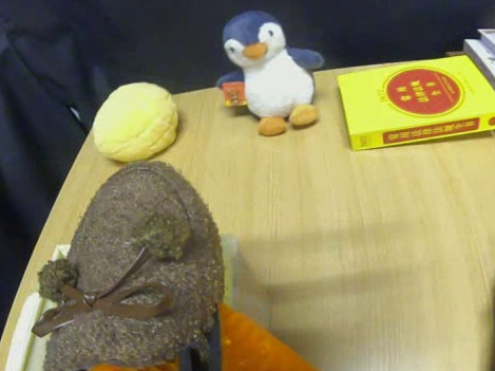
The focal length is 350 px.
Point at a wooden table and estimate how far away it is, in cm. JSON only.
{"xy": [378, 237], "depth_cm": 39.1}
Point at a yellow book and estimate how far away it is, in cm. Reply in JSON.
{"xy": [420, 101], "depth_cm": 45.6}
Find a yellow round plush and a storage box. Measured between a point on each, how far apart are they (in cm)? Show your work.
Yellow round plush: at (135, 121), depth ≈ 58.6 cm
Storage box: at (27, 342), depth ≈ 25.2 cm
Gap in the image plane ≈ 28.1 cm
Depth gap = 58.6 − 25.2 = 33.4 cm
Straight-line distance = √(gap in the image plane² + depth gap²) = √(28.1² + 33.4²) = 43.6 cm
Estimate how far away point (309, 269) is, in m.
0.394
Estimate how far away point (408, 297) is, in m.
0.318
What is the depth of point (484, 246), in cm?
31.5
